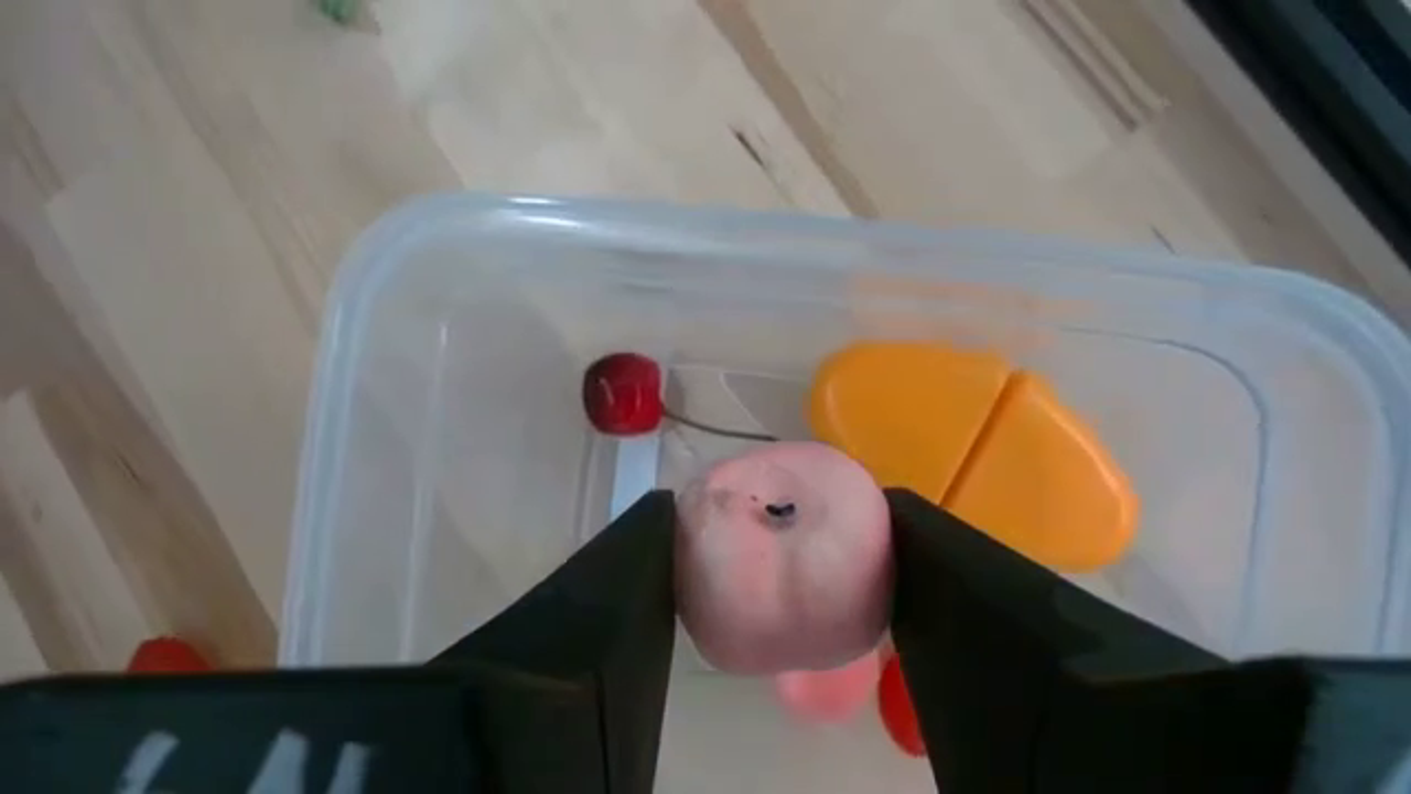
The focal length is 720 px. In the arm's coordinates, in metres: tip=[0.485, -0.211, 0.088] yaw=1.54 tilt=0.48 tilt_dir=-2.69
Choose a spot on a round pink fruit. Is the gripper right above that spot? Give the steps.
Round pink fruit: pixel (785, 578)
Spot straight below the gripper: (788, 521)
Offset right in the picture: about 0.002 m
Offset up in the picture: about -0.005 m
Picture right, in the arm's axes = (cos(yaw), sin(yaw)) = (cos(1.54), sin(1.54)) = (0.031, 1.000)
Picture up, in the arm's axes = (-sin(yaw), cos(yaw)) = (-1.000, 0.031)
Move = offset right * picture right + offset up * picture up = 0.002 * (0.031, 1.000) + (-0.005) * (-1.000, 0.031) = (0.005, 0.002) m
Goal = tip + move = (0.485, -0.211) + (0.005, 0.002) = (0.490, -0.209) m
Distance to move = sqrt(0.005^2 + 0.002^2) = 0.005 m
Lined up (within 0.02 m)? 0.005 < 0.02, so yes
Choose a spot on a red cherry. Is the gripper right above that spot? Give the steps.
Red cherry: pixel (625, 395)
Spot straight below the gripper: (788, 521)
Offset right in the picture: about -0.055 m
Offset up in the picture: about 0.024 m
Picture right, in the arm's axes = (cos(yaw), sin(yaw)) = (cos(1.54), sin(1.54)) = (0.031, 1.000)
Picture up, in the arm's axes = (-sin(yaw), cos(yaw)) = (-1.000, 0.031)
Move = offset right * picture right + offset up * picture up = -0.055 * (0.031, 1.000) + 0.024 * (-1.000, 0.031) = (-0.026, -0.054) m
Goal = tip + move = (0.485, -0.211) + (-0.026, -0.054) = (0.459, -0.265) m
Distance to move = sqrt((-0.026)^2 + (-0.054)^2) = 0.060 m
Lined up (within 0.02 m)? 0.060 >= 0.02, so no
